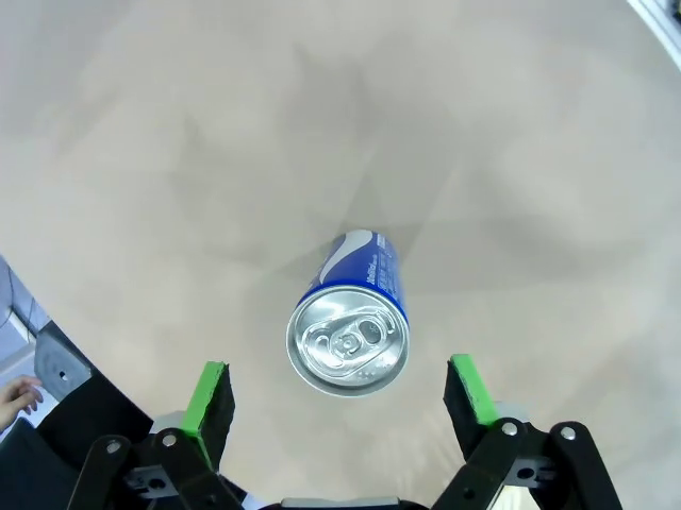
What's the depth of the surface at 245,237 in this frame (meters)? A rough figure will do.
Somewhere near 0.29 meters.
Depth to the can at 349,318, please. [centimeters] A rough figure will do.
The depth is 15 centimeters.
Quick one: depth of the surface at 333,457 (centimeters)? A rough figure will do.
Roughly 33 centimeters from the viewpoint.
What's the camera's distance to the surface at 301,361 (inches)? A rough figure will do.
Roughly 6 inches from the viewpoint.
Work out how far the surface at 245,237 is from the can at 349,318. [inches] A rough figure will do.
roughly 6 inches
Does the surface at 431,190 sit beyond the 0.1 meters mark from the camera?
Yes.
